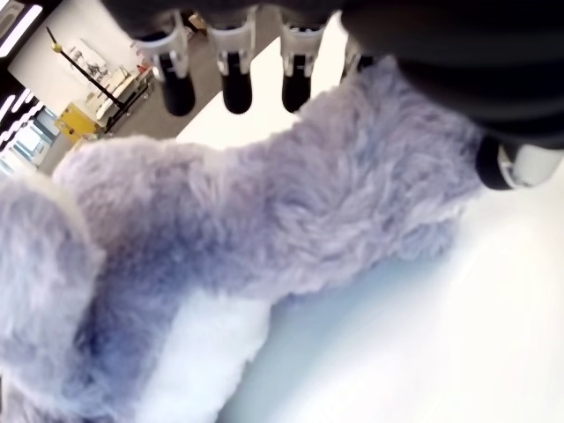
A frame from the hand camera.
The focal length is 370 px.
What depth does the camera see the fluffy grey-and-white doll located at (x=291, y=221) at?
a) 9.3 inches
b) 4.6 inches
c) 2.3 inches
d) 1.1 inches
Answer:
b)
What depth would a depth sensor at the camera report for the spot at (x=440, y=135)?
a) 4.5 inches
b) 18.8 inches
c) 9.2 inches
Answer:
a)
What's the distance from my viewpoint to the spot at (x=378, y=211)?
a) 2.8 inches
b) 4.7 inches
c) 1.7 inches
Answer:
b)
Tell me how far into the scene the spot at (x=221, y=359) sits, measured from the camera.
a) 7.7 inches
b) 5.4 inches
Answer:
b)
